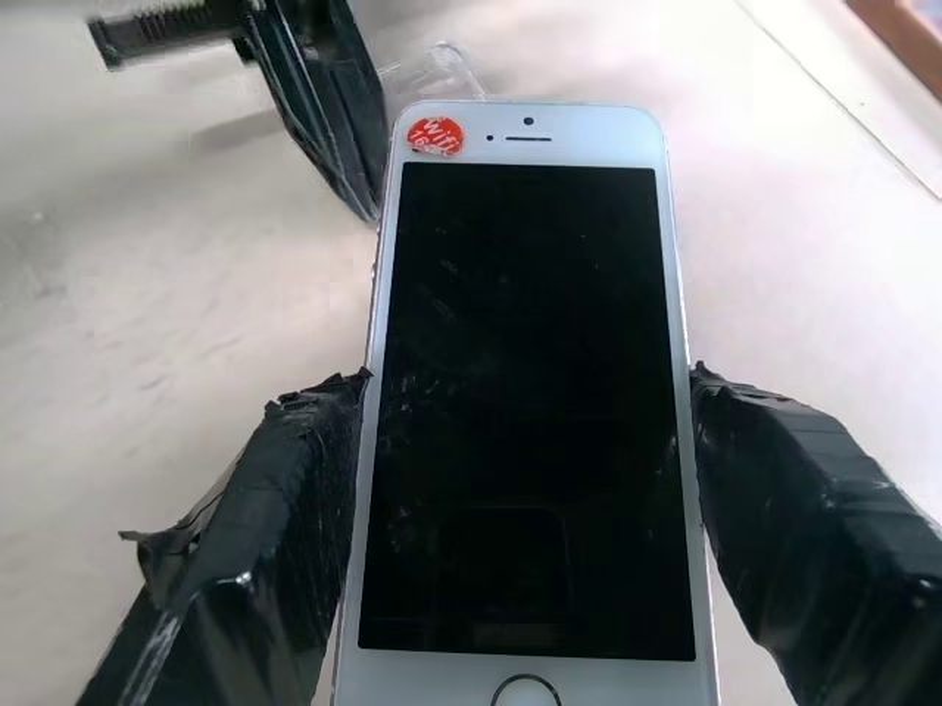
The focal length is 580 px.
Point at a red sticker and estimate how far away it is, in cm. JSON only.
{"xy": [433, 136], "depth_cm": 12.6}
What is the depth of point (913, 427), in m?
0.16
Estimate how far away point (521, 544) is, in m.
0.09
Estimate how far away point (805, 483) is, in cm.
6.4
